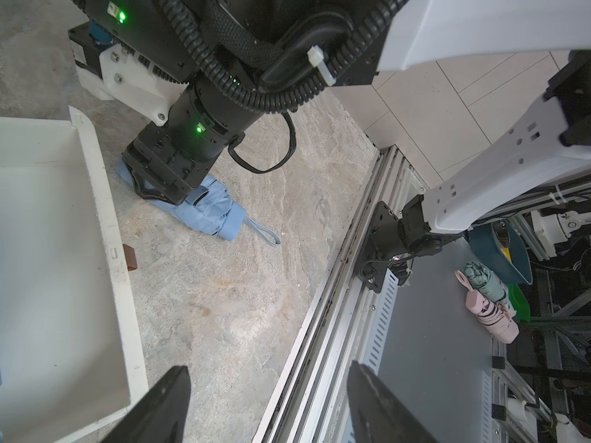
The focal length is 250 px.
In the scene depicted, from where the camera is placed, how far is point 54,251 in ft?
0.74

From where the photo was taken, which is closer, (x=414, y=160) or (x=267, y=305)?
(x=267, y=305)

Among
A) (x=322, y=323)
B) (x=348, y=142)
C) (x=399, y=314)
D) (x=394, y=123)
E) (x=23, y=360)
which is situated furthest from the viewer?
(x=394, y=123)

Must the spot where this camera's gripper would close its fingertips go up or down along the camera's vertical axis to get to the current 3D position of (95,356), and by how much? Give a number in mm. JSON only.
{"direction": "down", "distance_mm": 70}

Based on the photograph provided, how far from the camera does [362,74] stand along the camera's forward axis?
17.3 centimetres

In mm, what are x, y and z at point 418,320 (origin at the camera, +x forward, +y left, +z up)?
(550, -259, -201)

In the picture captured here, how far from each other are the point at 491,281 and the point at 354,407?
76.7cm

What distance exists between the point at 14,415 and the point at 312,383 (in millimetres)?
324

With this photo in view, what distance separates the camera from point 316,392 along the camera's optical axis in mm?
354

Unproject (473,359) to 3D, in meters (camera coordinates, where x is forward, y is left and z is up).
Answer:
(0.637, -0.431, -0.316)

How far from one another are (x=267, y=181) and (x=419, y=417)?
1.599ft

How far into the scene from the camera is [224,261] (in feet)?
1.09

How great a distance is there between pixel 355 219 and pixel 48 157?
49.0 centimetres

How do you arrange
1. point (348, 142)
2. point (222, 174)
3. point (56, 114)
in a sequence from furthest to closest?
point (348, 142) > point (222, 174) > point (56, 114)

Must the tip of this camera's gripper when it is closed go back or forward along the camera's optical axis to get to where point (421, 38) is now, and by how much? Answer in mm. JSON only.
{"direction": "forward", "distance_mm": 65}

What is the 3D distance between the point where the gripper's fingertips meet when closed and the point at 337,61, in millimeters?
152

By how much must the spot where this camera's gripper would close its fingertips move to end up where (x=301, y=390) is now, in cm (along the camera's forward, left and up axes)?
(25.3, -1.8, -17.2)

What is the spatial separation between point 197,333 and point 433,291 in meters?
0.56

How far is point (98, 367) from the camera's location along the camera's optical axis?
0.22 meters

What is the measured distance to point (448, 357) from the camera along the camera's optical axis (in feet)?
1.89

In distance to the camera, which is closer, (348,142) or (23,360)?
(23,360)

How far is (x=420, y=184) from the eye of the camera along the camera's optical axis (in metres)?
0.74

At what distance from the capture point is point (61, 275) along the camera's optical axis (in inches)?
8.75

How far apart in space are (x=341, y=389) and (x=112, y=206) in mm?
389

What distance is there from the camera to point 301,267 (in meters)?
0.41

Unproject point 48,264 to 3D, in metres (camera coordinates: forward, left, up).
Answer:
(0.219, 0.244, -0.039)

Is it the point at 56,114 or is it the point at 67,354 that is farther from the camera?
the point at 56,114
